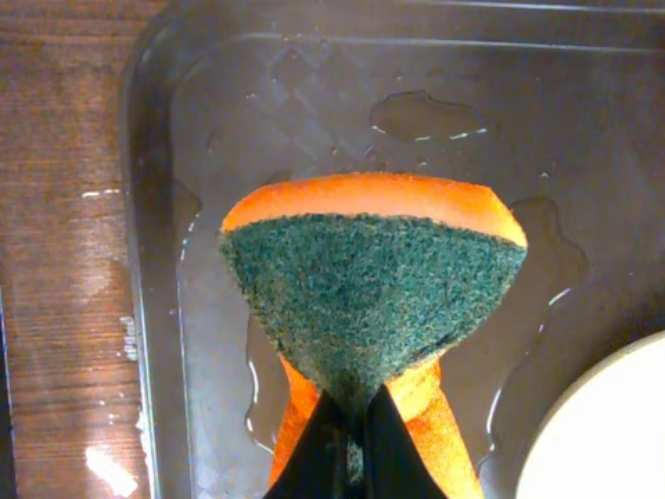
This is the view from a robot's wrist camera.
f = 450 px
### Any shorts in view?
no

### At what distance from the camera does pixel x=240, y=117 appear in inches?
approx. 7.3 in

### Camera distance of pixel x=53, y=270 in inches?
approx. 8.1 in

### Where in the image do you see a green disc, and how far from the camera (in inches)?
This image doesn't seem to have a green disc in it.

